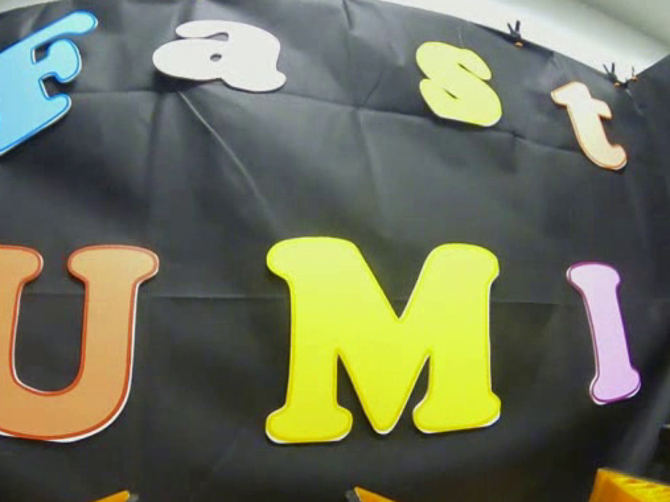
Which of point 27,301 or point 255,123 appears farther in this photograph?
point 255,123

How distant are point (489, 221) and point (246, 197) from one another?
15.91 inches

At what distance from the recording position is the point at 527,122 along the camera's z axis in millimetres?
827

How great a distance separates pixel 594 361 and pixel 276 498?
61.8 cm

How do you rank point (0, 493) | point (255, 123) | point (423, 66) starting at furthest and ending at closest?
point (423, 66), point (255, 123), point (0, 493)

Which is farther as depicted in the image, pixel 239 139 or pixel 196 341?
pixel 239 139

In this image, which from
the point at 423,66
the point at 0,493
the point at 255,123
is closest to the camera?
the point at 0,493

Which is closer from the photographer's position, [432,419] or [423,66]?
[432,419]

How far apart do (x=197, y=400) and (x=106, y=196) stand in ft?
1.237

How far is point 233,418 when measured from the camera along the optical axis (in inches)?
19.78

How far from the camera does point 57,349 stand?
0.473 metres

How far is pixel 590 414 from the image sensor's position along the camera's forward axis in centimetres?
63.0

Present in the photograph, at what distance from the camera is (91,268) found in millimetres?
528

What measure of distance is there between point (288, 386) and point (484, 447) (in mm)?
326

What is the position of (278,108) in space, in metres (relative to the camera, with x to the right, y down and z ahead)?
(-0.087, -0.282, 0.694)

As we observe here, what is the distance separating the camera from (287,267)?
586 millimetres

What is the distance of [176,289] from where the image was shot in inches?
21.63

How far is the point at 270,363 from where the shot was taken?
53.9 centimetres

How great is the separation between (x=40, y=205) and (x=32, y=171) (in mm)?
80

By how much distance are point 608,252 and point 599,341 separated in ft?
0.658

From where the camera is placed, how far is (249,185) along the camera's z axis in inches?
24.79

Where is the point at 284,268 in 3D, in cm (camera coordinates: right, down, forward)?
(-6.9, 2.8, 58.4)

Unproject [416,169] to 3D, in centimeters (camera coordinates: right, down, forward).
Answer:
(14.6, -16.3, 72.2)
